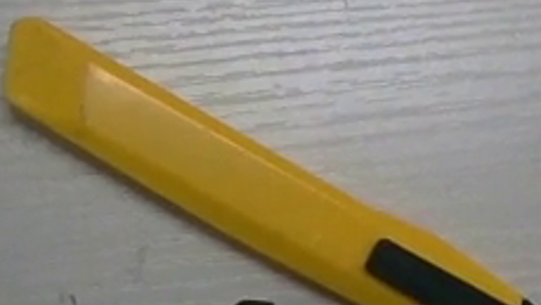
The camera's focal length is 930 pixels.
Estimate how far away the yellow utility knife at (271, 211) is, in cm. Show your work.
Physical span: about 1.5 cm
Opposite edges: (252, 247), (297, 166)
Apparent span = sqrt((297 - 252)^2 + (247 - 166)^2) = 93 px
Depth = focal length * physical span / apparent span = 930 * 1.5 / 93 = 15.0 cm
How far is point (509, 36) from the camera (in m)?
0.165
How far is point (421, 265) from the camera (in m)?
0.150
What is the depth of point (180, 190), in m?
0.143
